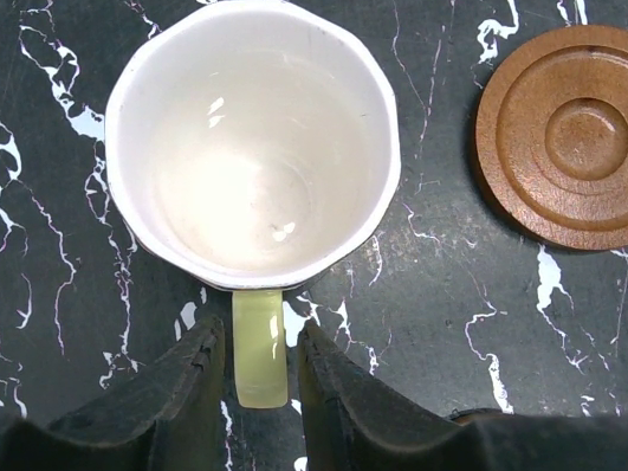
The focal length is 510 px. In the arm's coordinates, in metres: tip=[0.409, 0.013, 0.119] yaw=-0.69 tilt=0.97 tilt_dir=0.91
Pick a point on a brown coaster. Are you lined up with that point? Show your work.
Brown coaster: at (594, 128)
Going straight down, the gripper lands at: (258, 327)
Offset right in the picture ≈ 0.160 m
Offset up in the picture ≈ 0.094 m
Picture right, in the arm's axes = (cos(yaw), sin(yaw)) = (cos(-0.69), sin(-0.69)) = (0.771, -0.637)
Picture up, in the arm's axes = (-sin(yaw), cos(yaw)) = (0.637, 0.771)
Move = offset right · picture right + offset up · picture up = 0.160 · (0.771, -0.637) + 0.094 · (0.637, 0.771) = (0.183, -0.029) m
Goal = tip + move = (0.409, 0.013) + (0.183, -0.029) = (0.592, -0.016) m
Length of the move = √(0.183² + (-0.029)²) = 0.185 m
Lined up (within 0.02 m)? 0.185 ≥ 0.02, so no
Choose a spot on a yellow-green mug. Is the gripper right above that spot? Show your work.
Yellow-green mug: at (252, 148)
Going straight down, the gripper lands at: (258, 327)
Offset right in the picture ≈ -0.003 m
Offset up in the picture ≈ 0.061 m
Picture right, in the arm's axes = (cos(yaw), sin(yaw)) = (cos(-0.69), sin(-0.69)) = (0.771, -0.637)
Picture up, in the arm's axes = (-sin(yaw), cos(yaw)) = (0.637, 0.771)
Move = offset right · picture right + offset up · picture up = -0.003 · (0.771, -0.637) + 0.061 · (0.637, 0.771) = (0.037, 0.049) m
Goal = tip + move = (0.409, 0.013) + (0.037, 0.049) = (0.446, 0.062) m
Length of the move = √(0.037² + 0.049²) = 0.061 m
Lined up (within 0.02 m)? 0.061 ≥ 0.02, so no
